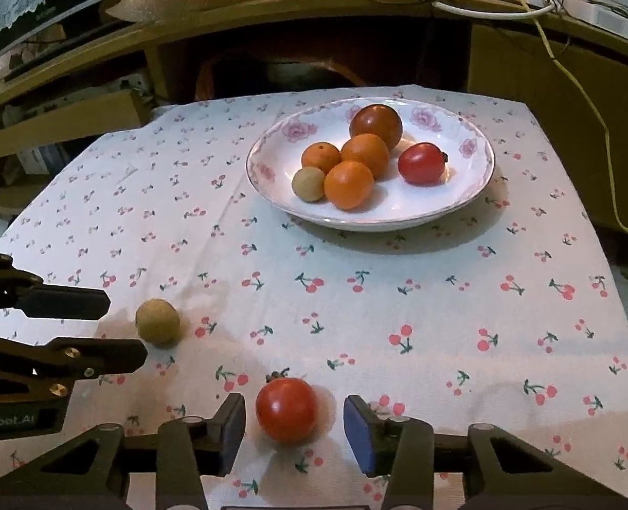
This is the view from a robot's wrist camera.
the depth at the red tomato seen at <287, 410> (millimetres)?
131 mm.
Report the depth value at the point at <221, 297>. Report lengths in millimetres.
229 mm.
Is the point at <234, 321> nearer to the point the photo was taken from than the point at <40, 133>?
Yes.
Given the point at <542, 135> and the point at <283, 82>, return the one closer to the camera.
The point at <542, 135>.
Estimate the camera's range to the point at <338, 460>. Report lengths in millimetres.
150 mm.
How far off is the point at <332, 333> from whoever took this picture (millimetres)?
199 mm.
